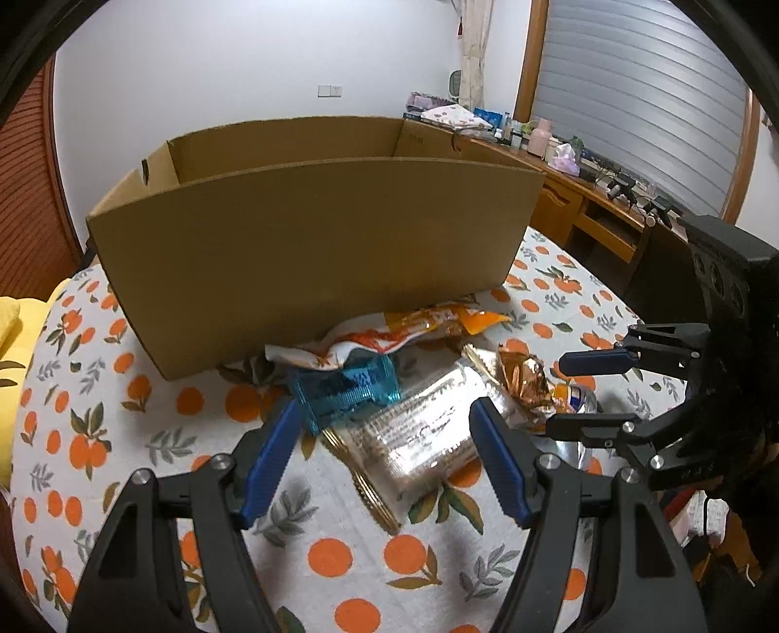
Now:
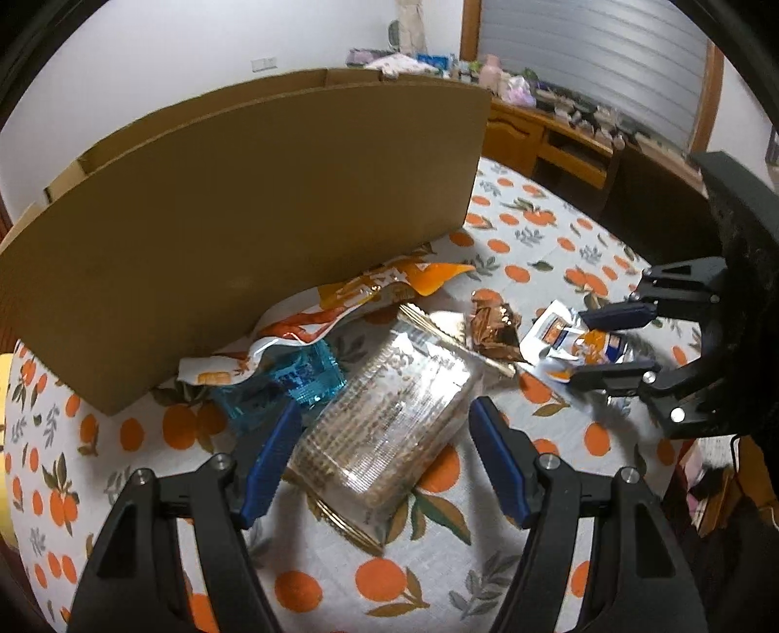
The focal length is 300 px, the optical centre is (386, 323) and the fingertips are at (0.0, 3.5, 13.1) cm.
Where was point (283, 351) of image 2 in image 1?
[360, 355]
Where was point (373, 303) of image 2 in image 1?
[431, 333]
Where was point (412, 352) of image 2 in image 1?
[462, 375]
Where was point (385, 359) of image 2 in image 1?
[439, 379]
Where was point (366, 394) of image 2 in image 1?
[426, 403]
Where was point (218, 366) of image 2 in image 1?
[299, 357]
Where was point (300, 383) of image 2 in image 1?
[369, 382]
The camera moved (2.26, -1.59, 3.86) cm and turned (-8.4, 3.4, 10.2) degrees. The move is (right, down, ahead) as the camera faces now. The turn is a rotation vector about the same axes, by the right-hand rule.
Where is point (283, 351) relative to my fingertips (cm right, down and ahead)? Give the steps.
In image 1: (360, 355)
Lens distortion: too large to triangulate
Depth by eye ≈ 12.7 cm
Right of the camera ≈ -4.6 cm
Down from the camera ≈ 1.2 cm
Offset = (right, down, depth) − fingertips = (-4.6, 1.2, 12.7) − (0.0, 3.5, 13.1) = (-4.6, -2.3, -0.4) cm
Between the fingers? no
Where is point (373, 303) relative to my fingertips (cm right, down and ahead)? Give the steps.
In image 1: (431, 333)
Lens distortion: small
Without the rotation = (431, 333) rotated by (8.4, -3.4, -10.2) degrees = (410, 283)
Shift in x = 410 − 373 = 37 px
Pixels from centre = 410 − 386 = 24 px
Depth = (focal length × move right − pixels from centre × move ahead) / shift = (300 × 2.26 − 24 × 3.86) / 37 = (678 − 92.64) / 37 = 585.36 / 37 = 15.8 cm
Right of the camera = (x − centre x) × depth / focal length = (373 − 386) × 15.8 / 300 = -0.7 cm
Down from the camera = (y − centre y) × depth / focal length = (303 − 323) × 15.8 / 300 = -1.1 cm
Offset = (right, down, depth) − fingertips = (-0.7, -1.1, 15.8) − (0.0, 3.5, 13.1) = (-0.7, -4.6, 2.7) cm
Between the fingers? no
